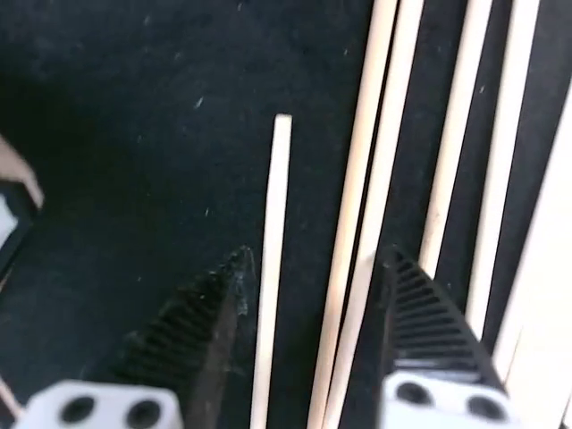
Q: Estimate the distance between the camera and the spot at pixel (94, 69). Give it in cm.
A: 11.4 centimeters
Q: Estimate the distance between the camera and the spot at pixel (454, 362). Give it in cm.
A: 8.4 centimeters
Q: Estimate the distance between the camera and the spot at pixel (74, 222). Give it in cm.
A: 12.9 centimeters
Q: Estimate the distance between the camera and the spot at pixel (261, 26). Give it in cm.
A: 11.2 centimeters
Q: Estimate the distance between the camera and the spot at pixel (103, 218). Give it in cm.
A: 12.8 centimeters
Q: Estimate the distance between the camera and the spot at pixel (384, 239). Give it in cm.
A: 13.2 centimeters
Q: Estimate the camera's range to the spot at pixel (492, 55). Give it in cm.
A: 11.6 centimeters
